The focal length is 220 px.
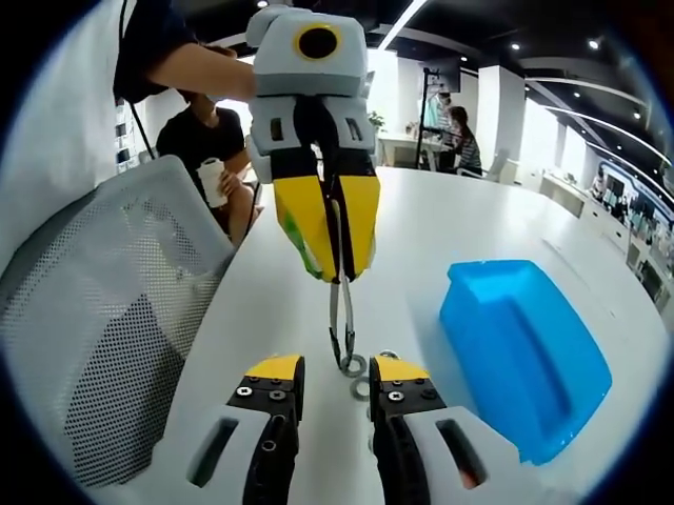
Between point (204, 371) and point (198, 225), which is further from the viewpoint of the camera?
point (198, 225)

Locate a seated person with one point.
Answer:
[212,138]

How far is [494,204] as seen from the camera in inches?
18.22

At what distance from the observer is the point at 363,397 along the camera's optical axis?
128 millimetres

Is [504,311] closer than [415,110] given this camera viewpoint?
Yes

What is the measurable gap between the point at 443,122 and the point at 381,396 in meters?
2.10

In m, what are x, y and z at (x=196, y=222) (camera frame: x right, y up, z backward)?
(-0.170, 0.042, -0.226)

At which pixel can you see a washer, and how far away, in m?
(345,364), 0.146 m

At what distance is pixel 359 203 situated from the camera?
96 millimetres

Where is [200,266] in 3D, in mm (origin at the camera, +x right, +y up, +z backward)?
(-161, -10, -225)

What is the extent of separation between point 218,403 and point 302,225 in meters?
0.14

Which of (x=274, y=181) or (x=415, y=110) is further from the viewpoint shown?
(x=415, y=110)

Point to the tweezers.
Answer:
(339, 305)

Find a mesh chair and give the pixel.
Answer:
(96,348)

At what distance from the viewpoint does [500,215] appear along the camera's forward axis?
0.40 metres

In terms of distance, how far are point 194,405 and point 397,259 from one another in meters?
0.25

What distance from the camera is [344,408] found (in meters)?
0.12

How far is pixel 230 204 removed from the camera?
68.1 centimetres

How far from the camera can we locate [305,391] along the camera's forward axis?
131 millimetres

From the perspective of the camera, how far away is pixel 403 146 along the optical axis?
77.40 inches
